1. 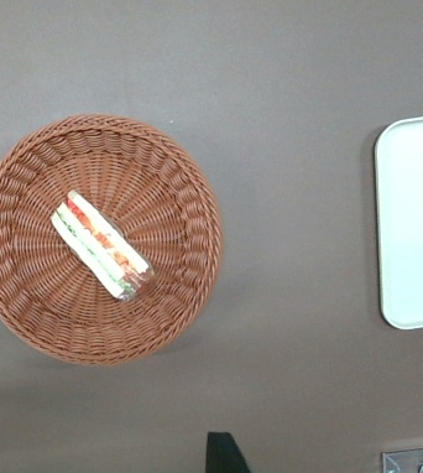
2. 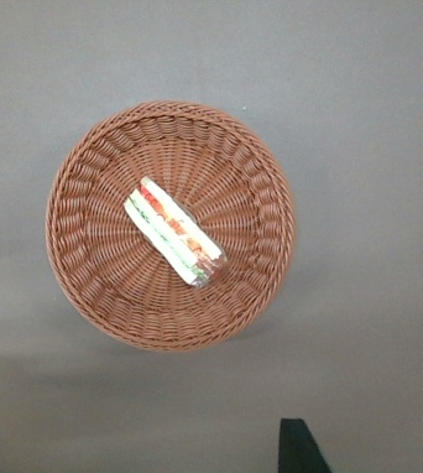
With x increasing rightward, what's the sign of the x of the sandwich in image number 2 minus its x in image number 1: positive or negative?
positive

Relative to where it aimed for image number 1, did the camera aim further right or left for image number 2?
left

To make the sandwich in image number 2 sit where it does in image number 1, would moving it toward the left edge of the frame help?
yes

